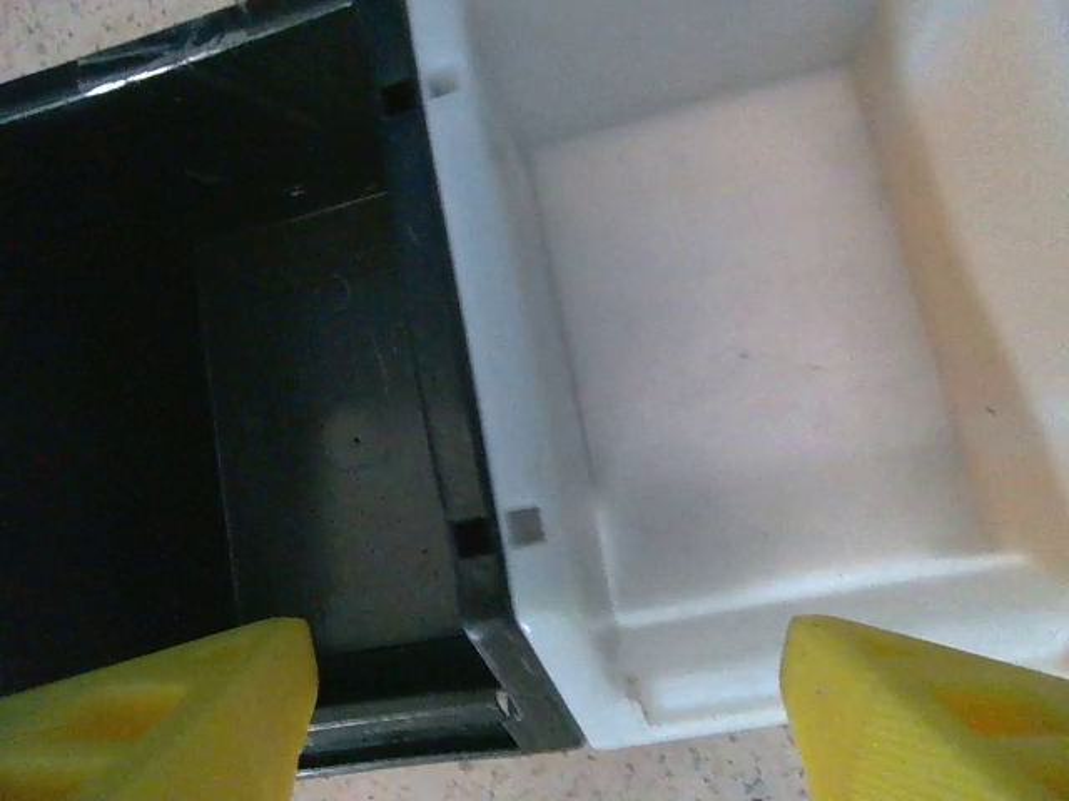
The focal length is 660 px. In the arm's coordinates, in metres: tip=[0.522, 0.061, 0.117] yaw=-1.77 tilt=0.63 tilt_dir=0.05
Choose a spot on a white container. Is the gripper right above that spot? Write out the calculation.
White container: at (732, 217)
Spot straight below the gripper: (568, 622)
Offset right in the picture ≈ 0.041 m
Offset up in the picture ≈ 0.105 m
Picture right, in the arm's axes = (cos(yaw), sin(yaw)) = (cos(-1.77), sin(-1.77)) = (-0.198, -0.980)
Picture up, in the arm's axes = (-sin(yaw), cos(yaw)) = (0.980, -0.198)
Move = offset right × picture right + offset up × picture up = 0.041 × (-0.198, -0.980) + 0.105 × (0.980, -0.198) = (0.095, -0.061) m
Target = tip + move = (0.522, 0.061) + (0.095, -0.061) = (0.617, 0.000) m
Distance to move = √(0.095² + (-0.061)²) = 0.113 m
Lined up (within 0.02 m)? 0.113 ≥ 0.02, so no
